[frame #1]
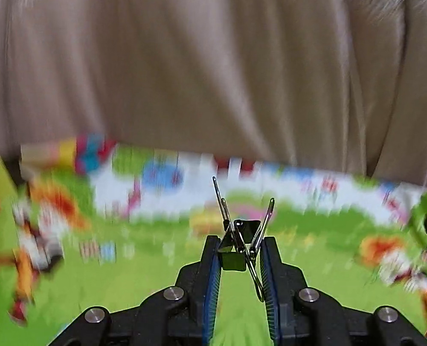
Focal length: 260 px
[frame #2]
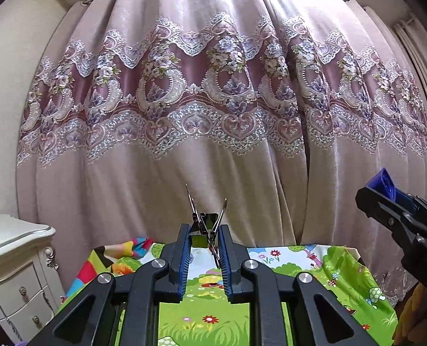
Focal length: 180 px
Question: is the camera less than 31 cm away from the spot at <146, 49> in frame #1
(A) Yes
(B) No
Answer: (B)

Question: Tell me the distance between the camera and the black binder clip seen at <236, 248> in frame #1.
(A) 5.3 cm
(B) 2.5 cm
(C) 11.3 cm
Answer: (C)

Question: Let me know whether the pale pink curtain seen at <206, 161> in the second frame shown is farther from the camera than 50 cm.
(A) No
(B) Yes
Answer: (B)

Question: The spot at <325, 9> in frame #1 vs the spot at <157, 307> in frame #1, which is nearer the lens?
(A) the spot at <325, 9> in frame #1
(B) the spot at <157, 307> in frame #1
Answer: (B)

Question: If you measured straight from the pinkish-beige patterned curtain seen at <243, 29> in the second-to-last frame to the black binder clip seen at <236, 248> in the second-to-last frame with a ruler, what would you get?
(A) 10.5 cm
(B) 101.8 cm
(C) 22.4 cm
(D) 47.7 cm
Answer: (D)

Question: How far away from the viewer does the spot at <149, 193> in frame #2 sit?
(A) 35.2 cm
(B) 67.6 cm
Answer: (B)

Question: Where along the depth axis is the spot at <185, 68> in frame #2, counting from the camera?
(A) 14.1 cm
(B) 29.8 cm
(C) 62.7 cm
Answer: (C)

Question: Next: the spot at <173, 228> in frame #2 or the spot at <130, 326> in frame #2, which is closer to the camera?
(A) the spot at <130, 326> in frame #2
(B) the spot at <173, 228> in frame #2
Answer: (A)

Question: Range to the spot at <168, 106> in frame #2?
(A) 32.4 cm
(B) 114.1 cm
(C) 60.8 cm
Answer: (C)

